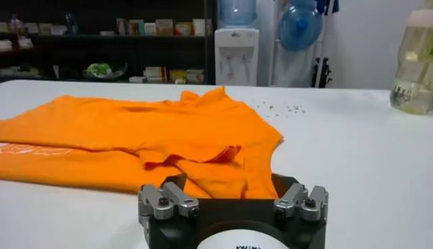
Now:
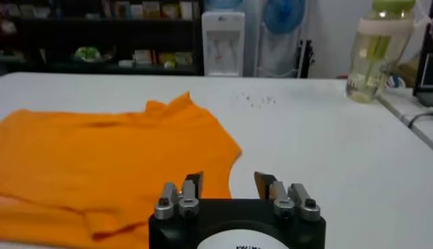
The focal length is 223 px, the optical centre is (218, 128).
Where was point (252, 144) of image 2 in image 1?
[283, 160]
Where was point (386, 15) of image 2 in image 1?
out of view
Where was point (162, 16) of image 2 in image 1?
[174, 33]
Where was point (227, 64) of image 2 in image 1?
[240, 81]
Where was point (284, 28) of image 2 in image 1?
[300, 44]
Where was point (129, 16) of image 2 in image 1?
[142, 33]
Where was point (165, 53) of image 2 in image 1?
[176, 69]
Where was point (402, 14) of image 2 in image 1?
out of view
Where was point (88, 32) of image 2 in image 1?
[102, 49]
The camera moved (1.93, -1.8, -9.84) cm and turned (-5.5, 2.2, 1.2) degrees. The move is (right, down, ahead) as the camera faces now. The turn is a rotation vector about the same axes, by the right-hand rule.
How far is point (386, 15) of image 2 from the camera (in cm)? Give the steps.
In image 1: out of view, so can't triangulate
Estimated depth ≈ 46.2 cm
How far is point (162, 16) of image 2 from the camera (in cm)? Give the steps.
In image 1: (174, 33)
Lens distortion: small
Without the rotation = (174, 33) rotated by (5.5, -2.2, -1.2) degrees = (160, 7)
Shift in y = 7 − 16 = -9 px, too small to triangulate
Estimated depth ≈ 178.9 cm
